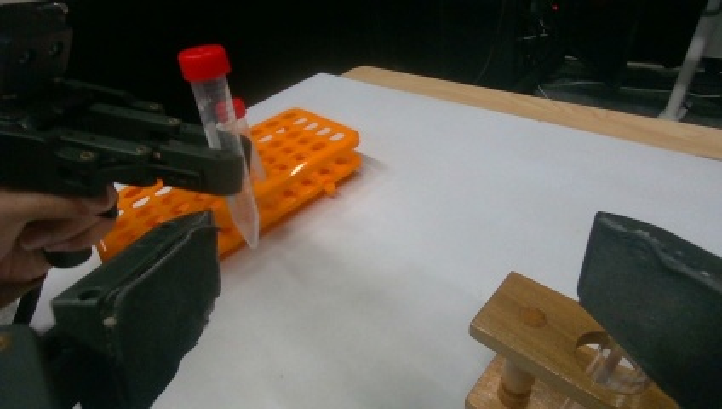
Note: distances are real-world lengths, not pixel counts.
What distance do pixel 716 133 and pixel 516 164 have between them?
21.7 centimetres

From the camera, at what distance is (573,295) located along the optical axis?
243mm

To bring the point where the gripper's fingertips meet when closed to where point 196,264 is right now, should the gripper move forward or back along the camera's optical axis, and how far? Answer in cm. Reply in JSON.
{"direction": "back", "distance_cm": 3.3}

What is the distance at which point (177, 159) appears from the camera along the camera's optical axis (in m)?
0.184

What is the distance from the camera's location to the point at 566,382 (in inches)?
4.95

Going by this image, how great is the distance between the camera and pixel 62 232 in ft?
0.677

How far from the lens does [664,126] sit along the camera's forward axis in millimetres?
403

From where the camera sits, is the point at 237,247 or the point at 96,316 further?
the point at 237,247

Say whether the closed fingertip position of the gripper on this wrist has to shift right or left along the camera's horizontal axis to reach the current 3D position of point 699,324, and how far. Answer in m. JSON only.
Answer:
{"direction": "right", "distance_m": 0.045}

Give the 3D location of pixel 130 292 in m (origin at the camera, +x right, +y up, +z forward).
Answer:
(-0.038, -0.014, 0.060)

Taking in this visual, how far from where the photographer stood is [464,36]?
1465 millimetres

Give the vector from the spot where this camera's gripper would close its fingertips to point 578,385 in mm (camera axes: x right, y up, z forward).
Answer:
(64, -54, 11)

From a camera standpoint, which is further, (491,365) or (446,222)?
(446,222)

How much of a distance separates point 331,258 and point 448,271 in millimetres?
96

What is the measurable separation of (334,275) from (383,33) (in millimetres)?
1522

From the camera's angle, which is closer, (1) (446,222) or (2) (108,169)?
(2) (108,169)

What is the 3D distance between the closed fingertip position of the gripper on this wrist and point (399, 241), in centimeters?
20.0

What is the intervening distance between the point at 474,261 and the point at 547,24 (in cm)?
191.6

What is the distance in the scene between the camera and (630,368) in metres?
0.123

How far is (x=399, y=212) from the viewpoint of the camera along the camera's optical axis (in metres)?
0.338

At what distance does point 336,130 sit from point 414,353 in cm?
23.1

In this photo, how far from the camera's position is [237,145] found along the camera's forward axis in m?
0.194

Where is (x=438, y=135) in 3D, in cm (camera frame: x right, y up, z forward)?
(9.1, 8.0, 43.0)

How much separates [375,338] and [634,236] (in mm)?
198

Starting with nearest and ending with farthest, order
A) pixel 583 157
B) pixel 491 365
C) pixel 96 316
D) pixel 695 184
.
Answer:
1. pixel 96 316
2. pixel 491 365
3. pixel 695 184
4. pixel 583 157

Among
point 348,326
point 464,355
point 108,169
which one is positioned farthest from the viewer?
point 348,326

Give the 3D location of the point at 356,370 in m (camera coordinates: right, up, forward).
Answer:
(-0.002, -0.103, 0.228)
